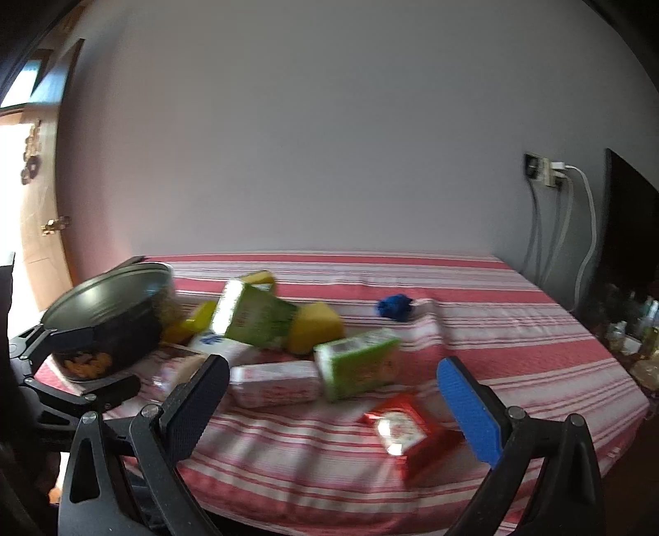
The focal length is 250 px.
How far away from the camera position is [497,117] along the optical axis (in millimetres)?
435

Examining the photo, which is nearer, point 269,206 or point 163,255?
point 269,206

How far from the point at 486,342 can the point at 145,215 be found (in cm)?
89.9

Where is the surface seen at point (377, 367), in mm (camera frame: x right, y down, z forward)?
(38, 70, 201)

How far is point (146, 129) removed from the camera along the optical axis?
0.505 meters

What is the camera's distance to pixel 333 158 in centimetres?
52.9

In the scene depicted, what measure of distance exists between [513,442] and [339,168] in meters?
0.580

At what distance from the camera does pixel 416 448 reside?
13.2 centimetres

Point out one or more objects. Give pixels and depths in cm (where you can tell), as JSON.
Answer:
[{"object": "red packet", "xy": [408, 429], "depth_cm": 14.4}, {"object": "dark screen", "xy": [630, 223]}, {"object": "blue crumpled ball", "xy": [393, 307], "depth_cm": 30.4}, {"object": "red-and-white striped cloth", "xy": [515, 330], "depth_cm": 27.1}, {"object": "door", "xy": [41, 206]}]

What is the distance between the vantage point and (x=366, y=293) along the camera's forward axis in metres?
0.391

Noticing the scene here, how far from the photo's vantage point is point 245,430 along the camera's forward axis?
167 mm

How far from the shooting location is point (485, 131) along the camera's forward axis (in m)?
0.457

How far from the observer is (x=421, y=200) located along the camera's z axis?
21.64 inches

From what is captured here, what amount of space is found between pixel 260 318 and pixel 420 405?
151 mm

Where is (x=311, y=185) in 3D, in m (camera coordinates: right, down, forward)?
(-0.047, -0.228, 0.559)

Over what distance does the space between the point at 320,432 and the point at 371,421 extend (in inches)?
1.59

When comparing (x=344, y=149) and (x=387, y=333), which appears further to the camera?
(x=344, y=149)

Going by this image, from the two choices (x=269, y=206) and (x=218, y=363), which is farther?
(x=269, y=206)
